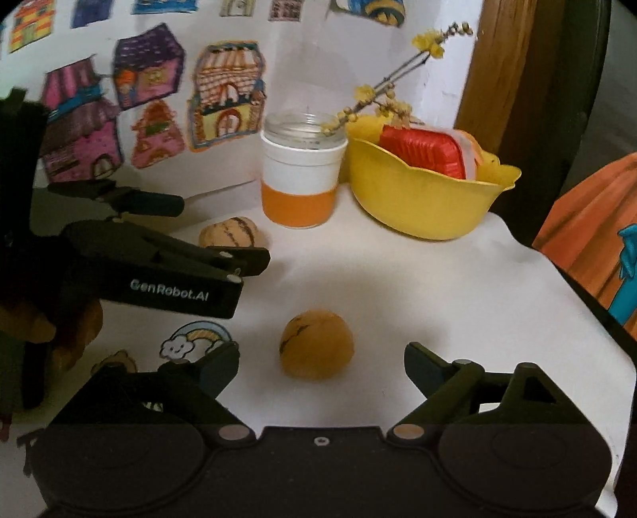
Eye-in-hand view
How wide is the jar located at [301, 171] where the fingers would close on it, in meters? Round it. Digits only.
0.08
